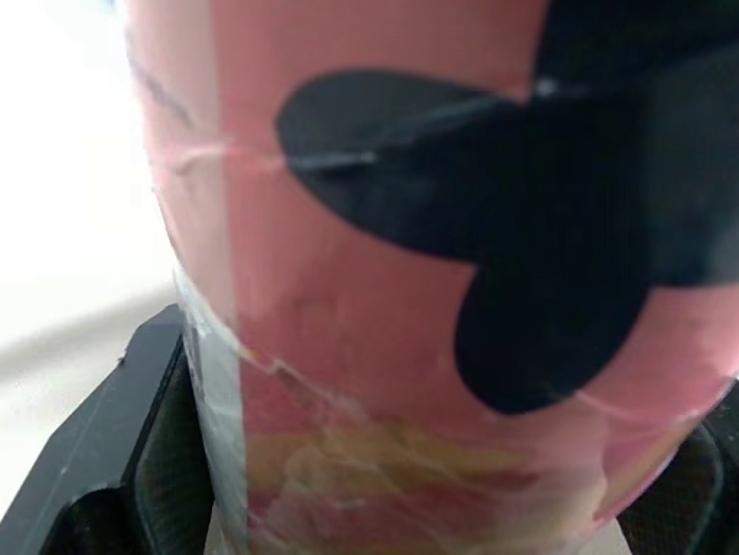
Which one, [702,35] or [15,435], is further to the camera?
[15,435]

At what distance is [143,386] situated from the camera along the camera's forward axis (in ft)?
0.216

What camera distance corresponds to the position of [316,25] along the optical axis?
4.2 cm

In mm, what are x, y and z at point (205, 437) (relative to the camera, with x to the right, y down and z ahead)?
(-20, 19, 69)

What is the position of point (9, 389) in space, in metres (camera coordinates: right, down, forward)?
(-0.067, 0.021, 0.105)

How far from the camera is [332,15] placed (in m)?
0.041

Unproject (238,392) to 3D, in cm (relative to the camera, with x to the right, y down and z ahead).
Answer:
(-1.3, 1.2, 5.8)

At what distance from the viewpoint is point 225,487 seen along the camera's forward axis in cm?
6.9

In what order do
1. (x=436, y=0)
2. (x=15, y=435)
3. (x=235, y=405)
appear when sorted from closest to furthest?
(x=436, y=0), (x=235, y=405), (x=15, y=435)

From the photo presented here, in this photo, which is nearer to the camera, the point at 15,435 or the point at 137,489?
the point at 137,489

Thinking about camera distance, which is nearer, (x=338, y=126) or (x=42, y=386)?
(x=338, y=126)

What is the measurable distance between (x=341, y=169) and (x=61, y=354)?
0.091m

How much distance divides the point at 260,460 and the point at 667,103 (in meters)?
0.051

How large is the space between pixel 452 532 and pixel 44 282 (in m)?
0.108

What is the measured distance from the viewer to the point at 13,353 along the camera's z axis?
0.111 metres

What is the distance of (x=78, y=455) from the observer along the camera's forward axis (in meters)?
0.060

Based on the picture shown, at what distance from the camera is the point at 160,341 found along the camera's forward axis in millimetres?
72

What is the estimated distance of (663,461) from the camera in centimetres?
6.6

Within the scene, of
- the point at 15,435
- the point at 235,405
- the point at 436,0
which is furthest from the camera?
the point at 15,435

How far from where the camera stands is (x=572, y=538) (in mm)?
66
